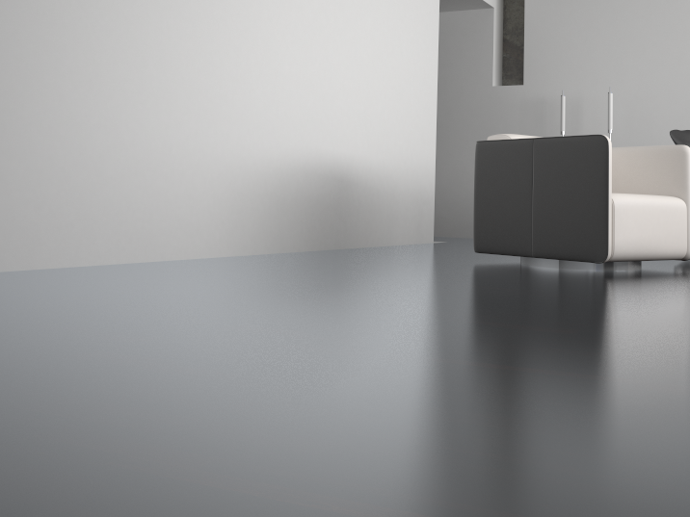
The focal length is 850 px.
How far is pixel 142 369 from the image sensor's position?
4.93 ft

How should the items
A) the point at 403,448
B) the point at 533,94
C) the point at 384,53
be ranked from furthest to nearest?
the point at 533,94 > the point at 384,53 > the point at 403,448

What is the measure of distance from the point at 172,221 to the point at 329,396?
2901mm

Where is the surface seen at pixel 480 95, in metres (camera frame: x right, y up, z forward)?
(1.32, 1.58, 8.12)

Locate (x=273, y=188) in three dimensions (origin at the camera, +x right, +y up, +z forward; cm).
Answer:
(-41, 40, 482)

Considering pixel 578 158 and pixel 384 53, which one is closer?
pixel 578 158

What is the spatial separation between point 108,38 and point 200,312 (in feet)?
6.09

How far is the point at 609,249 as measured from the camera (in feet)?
13.0

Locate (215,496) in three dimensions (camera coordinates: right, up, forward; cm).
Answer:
(-12, -23, 88)

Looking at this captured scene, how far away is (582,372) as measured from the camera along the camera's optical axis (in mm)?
1558

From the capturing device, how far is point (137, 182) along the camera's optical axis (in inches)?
152

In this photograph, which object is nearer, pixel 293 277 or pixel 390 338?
pixel 390 338

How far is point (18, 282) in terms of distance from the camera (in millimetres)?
2906

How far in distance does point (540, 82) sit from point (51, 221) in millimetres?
5517

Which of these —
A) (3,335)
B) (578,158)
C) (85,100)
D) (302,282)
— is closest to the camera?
(3,335)

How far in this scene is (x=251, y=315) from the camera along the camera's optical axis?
2.23 meters

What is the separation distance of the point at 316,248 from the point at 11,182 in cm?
230

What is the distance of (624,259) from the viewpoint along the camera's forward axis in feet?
13.4

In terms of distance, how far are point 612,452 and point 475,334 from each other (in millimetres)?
927

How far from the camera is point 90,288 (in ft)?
9.12

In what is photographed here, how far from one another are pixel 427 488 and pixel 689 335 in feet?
4.43

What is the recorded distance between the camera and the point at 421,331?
2.01 metres

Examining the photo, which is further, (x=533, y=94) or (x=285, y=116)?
(x=533, y=94)
